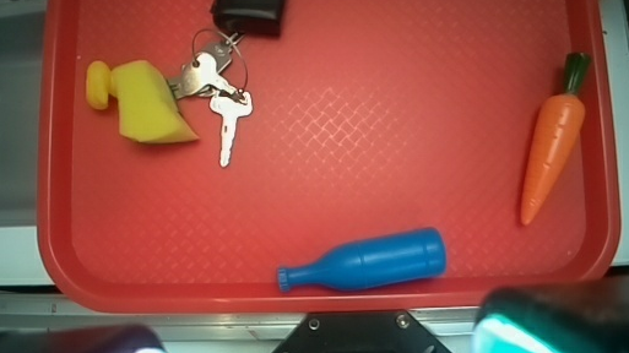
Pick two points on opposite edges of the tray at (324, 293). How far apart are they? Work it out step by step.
Real size ≈ 42.8 cm
Opposite edges: (42, 109), (611, 109)
Size in pixels = 611 - 42 = 569 px
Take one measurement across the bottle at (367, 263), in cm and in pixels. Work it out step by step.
Real size ≈ 11.6 cm
Opposite edges: (279, 279), (445, 250)
Size in pixels = sqrt((445 - 279)^2 + (279 - 250)^2) = 169 px
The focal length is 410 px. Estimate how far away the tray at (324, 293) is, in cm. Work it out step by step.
Distance = focal length * real size / size in pixels = 410 * 42.8 / 569 = 30.8 cm
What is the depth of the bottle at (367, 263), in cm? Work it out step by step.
Distance = focal length * real size / size in pixels = 410 * 11.6 / 169 = 28.1 cm
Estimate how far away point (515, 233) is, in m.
0.30
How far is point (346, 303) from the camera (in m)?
0.28
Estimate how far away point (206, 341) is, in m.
0.30
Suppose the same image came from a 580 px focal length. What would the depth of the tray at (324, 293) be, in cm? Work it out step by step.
Distance = focal length * real size / size in pixels = 580 * 42.8 / 569 = 43.6 cm
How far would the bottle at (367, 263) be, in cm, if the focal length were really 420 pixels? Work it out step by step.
Distance = focal length * real size / size in pixels = 420 * 11.6 / 169 = 28.8 cm
